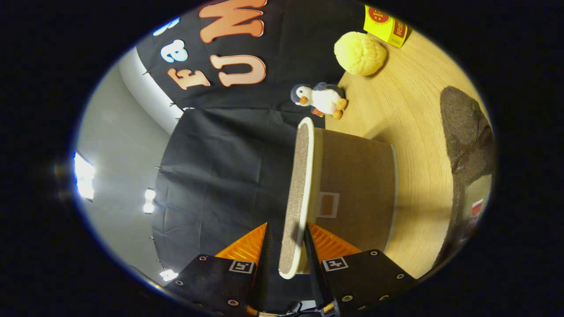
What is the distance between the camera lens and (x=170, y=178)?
2.946ft

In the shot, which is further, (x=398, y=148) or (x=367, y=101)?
(x=367, y=101)

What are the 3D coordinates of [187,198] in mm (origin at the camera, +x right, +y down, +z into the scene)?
(-721, 284, 853)

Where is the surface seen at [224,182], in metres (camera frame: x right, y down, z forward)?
(-0.416, 0.139, 0.900)

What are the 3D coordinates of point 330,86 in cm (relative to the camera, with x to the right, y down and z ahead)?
(16.3, -32.9, 44.6)

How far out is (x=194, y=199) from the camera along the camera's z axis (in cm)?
85.4

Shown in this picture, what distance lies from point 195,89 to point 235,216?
3.610ft

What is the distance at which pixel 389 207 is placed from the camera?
188mm

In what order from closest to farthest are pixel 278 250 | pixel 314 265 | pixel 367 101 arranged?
pixel 314 265 → pixel 367 101 → pixel 278 250

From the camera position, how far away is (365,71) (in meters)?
0.243

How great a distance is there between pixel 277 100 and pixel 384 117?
0.827 m

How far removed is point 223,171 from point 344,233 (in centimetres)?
92.2

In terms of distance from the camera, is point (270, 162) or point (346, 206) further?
point (270, 162)

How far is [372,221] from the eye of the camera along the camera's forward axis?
174 millimetres

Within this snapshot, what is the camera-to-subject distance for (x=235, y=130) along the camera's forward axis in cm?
102.3

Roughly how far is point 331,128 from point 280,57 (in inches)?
18.71

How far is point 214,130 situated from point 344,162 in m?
1.113

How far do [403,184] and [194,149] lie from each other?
49.02 inches

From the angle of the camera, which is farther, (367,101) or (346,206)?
(367,101)

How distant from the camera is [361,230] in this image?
16.6 centimetres

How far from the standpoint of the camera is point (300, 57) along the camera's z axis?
1.601ft

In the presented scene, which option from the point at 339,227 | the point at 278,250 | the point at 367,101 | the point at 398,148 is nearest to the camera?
the point at 339,227

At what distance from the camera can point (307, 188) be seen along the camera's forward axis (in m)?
0.146
